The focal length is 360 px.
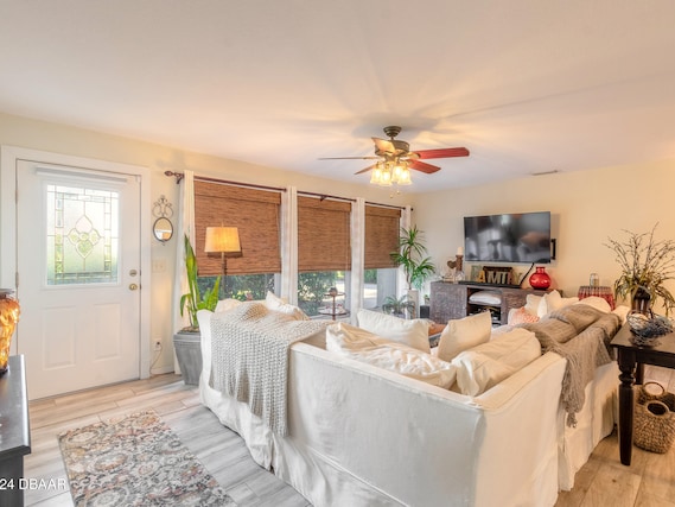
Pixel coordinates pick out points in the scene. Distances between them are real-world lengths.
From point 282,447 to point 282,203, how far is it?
3.03 metres

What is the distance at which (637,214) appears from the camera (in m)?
3.92

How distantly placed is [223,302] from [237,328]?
67 cm

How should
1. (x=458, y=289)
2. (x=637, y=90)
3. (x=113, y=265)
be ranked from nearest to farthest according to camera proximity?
(x=637, y=90) → (x=113, y=265) → (x=458, y=289)

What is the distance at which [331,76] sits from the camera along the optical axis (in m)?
2.10

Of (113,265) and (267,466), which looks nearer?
(267,466)

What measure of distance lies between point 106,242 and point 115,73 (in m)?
1.79

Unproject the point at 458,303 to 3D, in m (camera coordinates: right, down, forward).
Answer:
(1.72, 0.71, 5.01)

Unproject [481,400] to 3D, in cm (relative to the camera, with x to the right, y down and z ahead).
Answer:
(50, 51, 122)

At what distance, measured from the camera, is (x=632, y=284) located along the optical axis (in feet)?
8.57

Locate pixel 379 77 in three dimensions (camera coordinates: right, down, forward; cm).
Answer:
(25, -103, 210)

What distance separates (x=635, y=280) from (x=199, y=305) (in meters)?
3.61

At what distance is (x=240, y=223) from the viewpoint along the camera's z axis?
4.15 m

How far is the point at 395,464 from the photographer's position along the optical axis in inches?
55.9

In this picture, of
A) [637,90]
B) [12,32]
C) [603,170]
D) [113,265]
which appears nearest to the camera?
[12,32]

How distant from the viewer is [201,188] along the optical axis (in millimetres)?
3841

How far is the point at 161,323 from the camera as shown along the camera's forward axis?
3.71 m

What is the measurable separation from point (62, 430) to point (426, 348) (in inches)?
102

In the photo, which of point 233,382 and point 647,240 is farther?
point 647,240

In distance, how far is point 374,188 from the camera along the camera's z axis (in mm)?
5614

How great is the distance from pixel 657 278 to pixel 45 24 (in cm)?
415

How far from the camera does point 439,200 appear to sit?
5770mm

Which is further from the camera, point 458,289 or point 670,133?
point 458,289
